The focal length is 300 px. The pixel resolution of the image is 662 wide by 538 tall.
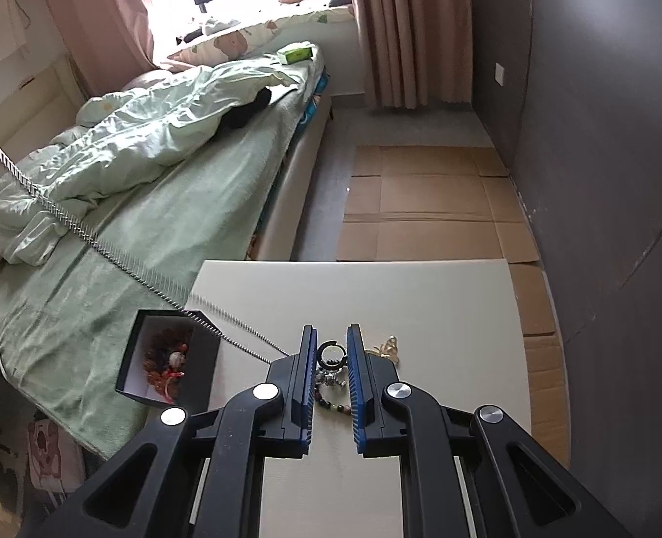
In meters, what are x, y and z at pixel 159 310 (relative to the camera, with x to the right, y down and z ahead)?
(-0.213, 0.054, 0.330)

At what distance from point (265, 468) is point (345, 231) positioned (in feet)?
2.865

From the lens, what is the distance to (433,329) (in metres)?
0.322

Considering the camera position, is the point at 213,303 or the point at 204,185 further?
the point at 204,185

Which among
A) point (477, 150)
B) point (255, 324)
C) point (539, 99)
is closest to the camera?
point (255, 324)

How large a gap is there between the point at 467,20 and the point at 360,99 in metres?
0.807

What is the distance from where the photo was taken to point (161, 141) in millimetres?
659

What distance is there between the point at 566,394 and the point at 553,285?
337 millimetres

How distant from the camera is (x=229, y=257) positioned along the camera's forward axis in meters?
0.523

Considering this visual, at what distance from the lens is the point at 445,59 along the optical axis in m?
1.192

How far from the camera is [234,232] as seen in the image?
553 millimetres

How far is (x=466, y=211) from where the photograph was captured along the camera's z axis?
1.004 meters

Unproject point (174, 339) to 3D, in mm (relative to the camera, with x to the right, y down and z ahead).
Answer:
(-197, 91, 337)

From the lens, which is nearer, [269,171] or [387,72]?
[269,171]

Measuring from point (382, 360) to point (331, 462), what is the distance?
0.748 feet

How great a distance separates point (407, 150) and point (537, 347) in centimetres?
101.1

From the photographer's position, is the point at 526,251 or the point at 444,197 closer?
the point at 526,251

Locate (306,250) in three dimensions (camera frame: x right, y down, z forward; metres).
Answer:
(-0.082, -0.065, 1.029)

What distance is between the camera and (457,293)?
34.0cm

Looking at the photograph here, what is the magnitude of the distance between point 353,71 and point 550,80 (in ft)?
3.802

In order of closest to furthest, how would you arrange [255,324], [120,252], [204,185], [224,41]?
[255,324] < [120,252] < [204,185] < [224,41]

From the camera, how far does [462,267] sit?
360mm

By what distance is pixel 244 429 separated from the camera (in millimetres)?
64
